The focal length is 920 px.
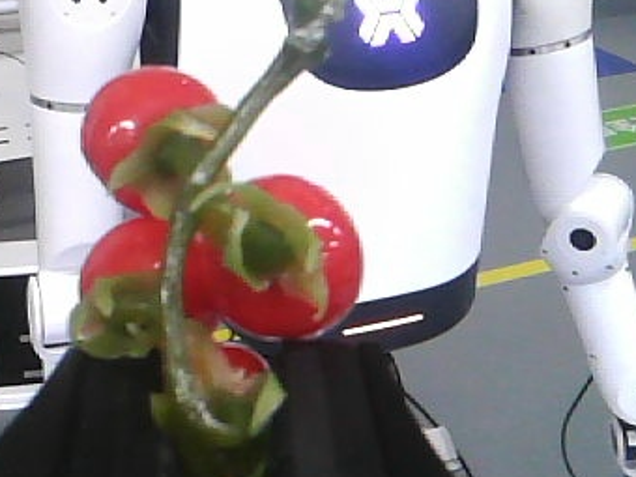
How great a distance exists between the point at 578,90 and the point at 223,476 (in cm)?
85.9

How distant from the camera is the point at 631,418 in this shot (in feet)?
3.451

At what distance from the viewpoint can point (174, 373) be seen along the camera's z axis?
107 mm

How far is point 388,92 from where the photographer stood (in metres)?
0.730

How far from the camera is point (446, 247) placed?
82.0cm

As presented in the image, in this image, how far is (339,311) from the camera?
118 mm

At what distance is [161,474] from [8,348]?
1.963 metres

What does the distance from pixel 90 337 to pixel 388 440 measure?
3.6 cm

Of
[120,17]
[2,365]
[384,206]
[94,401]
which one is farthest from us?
[2,365]

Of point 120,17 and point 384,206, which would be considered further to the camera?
point 384,206

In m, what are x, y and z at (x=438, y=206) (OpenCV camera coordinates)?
(0.101, -0.027, 0.796)

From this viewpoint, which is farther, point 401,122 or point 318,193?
point 401,122

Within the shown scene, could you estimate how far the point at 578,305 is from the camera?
3.302 feet

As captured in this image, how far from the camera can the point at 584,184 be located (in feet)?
3.120

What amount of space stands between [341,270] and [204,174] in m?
0.021

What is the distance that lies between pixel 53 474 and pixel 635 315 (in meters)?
0.979

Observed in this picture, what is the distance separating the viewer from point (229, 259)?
10.9 centimetres

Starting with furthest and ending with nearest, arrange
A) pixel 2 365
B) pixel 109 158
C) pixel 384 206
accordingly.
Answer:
pixel 2 365
pixel 384 206
pixel 109 158

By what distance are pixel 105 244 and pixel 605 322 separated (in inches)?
37.69

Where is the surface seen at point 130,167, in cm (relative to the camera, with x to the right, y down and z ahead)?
(-2.4, -0.9, 11.6)

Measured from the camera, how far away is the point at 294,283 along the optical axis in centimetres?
11.1

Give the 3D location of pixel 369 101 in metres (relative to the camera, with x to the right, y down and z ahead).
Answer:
(0.040, -0.108, 0.728)
